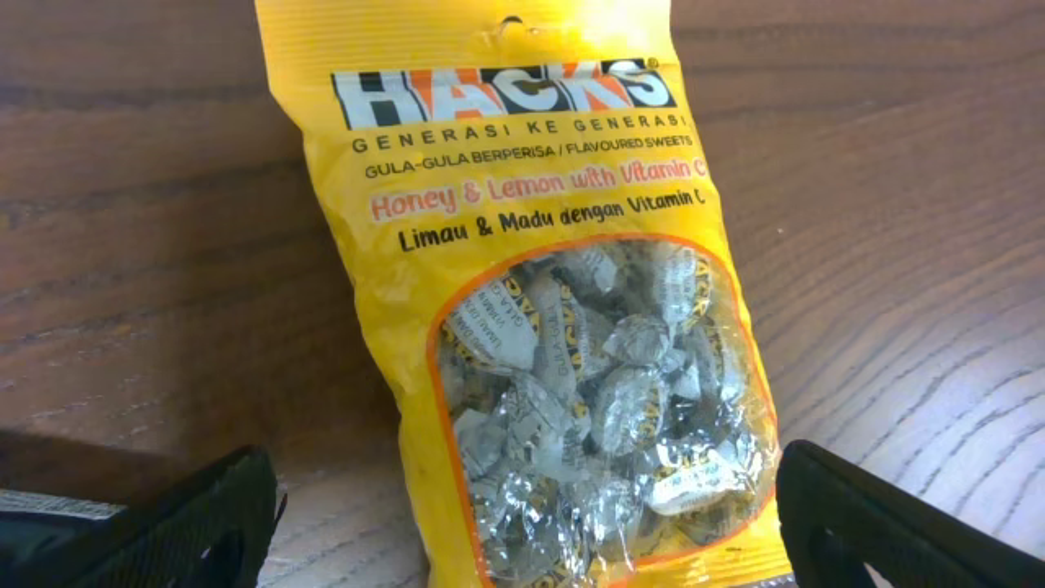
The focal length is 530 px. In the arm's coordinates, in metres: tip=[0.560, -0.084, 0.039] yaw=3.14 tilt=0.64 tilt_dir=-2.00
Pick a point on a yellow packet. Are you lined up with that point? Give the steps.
Yellow packet: pixel (492, 113)
Where the gripper would land, going straight down: (494, 469)
Offset right in the picture ≈ -0.001 m
Offset up in the picture ≈ 0.081 m
Picture right, in the arm's axes = (cos(yaw), sin(yaw)) = (cos(3.14), sin(3.14)) = (-1.000, 0.002)
Picture up, in the arm's axes = (-sin(yaw), cos(yaw)) = (-0.002, -1.000)
Move = offset right * picture right + offset up * picture up = -0.001 * (-1.000, 0.002) + 0.081 * (-0.002, -1.000) = (0.001, -0.081) m
New position = tip + move = (0.560, -0.084) + (0.001, -0.081) = (0.561, -0.165) m
Length of the move = sqrt(0.001^2 + (-0.081)^2) = 0.081 m
Lined up (within 0.02 m)? 0.081 >= 0.02, so no
